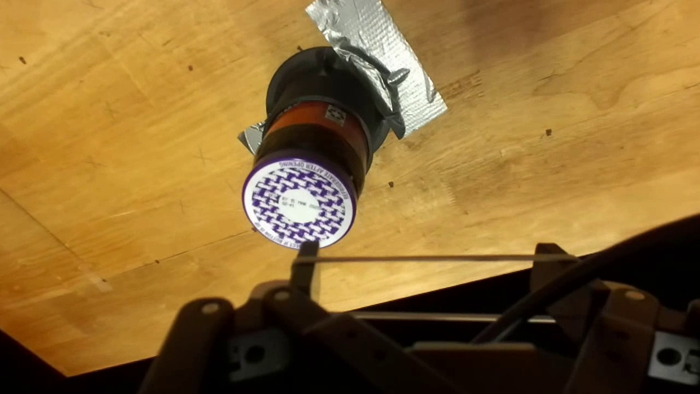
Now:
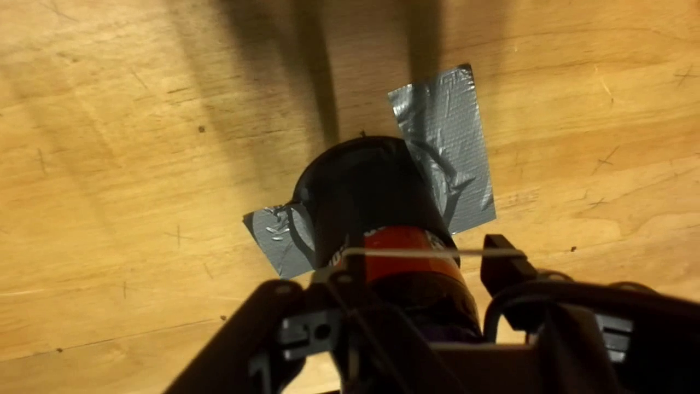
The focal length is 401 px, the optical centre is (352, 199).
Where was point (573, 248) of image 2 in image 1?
[548, 131]
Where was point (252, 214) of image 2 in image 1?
[244, 133]
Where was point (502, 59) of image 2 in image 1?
out of view
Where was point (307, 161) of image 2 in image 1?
[267, 80]
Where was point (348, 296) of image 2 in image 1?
on the gripper
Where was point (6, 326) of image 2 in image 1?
[123, 241]
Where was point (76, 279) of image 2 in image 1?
[151, 200]
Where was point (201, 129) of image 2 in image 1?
[190, 68]
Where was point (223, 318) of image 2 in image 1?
[254, 230]
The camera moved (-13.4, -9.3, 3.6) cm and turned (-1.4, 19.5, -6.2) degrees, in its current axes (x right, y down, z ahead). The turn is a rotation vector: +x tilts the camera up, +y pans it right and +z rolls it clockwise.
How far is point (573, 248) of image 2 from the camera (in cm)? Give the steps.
Match in image 1: (548, 131)
Lens distortion: small
With the camera's turn undone = (548, 131) rotated by (1.4, -19.5, 6.2) degrees = (405, 141)
Parallax in x = 405 - 573 = -168 px
Pixels from centre = 405 - 352 = 53 px
Depth = (focal length * move right - pixels from centre * move ahead) / parallax = (401 * (-13.4) - 53 * 3.6) / (-168) = (-5373.4 - 190.8) / (-168) = -5564.2 / (-168) = 33.1 cm
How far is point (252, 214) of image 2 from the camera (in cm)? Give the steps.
Match in image 1: (244, 133)
Lens distortion: small
With the camera's turn undone = (244, 133) rotated by (1.4, -19.5, 6.2) degrees = (85, 89)
Parallax in x = 85 - 252 = -167 px
Pixels from centre = 85 - 352 = -267 px
Depth = (focal length * move right - pixels from centre * move ahead) / parallax = (401 * (-13.4) - (-267) * 3.6) / (-167) = (-5373.4 - (-961.2)) / (-167) = -4412.2 / (-167) = 26.4 cm
